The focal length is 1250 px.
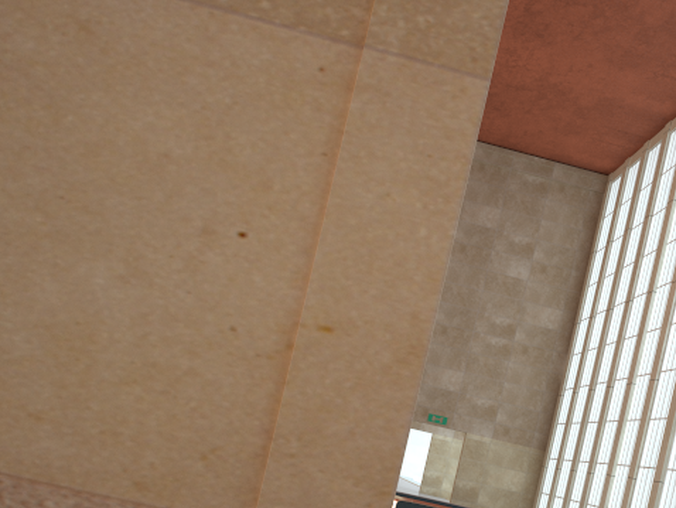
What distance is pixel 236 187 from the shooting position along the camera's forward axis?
5.37 metres

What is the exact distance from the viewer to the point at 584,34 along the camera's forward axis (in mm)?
43693

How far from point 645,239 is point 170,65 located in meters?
45.7

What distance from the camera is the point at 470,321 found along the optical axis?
5949 cm

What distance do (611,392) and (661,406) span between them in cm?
749

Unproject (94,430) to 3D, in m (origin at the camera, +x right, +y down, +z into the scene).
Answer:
(-1.00, 0.73, 5.22)

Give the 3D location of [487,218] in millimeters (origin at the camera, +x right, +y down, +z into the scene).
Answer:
(7116, -1700, 60245)

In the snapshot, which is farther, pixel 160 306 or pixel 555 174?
pixel 555 174

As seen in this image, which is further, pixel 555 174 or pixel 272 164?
pixel 555 174

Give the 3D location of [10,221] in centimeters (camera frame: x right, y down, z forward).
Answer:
(-131, -12, 533)

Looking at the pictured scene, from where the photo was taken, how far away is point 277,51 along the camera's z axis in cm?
546

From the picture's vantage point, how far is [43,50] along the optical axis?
544 cm

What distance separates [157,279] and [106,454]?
750mm

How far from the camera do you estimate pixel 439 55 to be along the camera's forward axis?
5.44 meters

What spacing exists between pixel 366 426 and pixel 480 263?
55090 millimetres

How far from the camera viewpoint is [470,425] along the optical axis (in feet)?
193

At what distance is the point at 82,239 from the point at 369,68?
54.3 inches

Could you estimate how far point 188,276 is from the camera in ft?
17.4

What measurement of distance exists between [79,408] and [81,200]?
2.78 feet

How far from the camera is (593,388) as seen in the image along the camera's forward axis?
51712 mm

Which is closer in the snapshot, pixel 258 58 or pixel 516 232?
pixel 258 58
